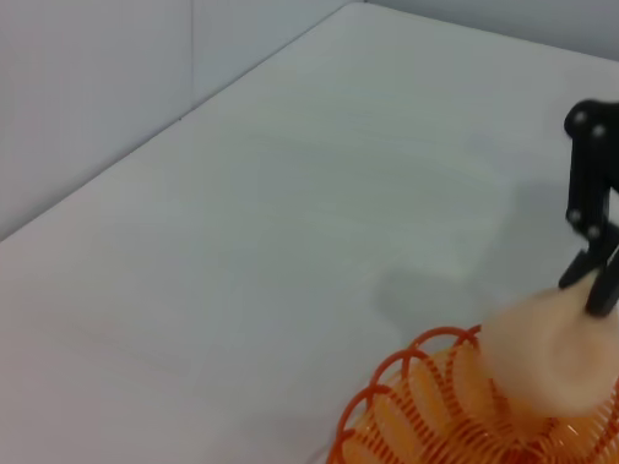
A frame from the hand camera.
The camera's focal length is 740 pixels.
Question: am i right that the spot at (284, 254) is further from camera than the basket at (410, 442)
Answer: yes

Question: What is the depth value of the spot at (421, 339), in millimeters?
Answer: Estimated at 347 millimeters.

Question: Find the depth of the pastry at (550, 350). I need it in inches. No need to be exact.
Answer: It's 11 inches away.

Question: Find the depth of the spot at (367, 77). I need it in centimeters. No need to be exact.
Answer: Close to 71 centimeters.

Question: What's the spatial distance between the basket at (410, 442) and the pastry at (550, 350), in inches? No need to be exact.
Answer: About 3 inches apart.

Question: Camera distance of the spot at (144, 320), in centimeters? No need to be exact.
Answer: 42 centimeters.

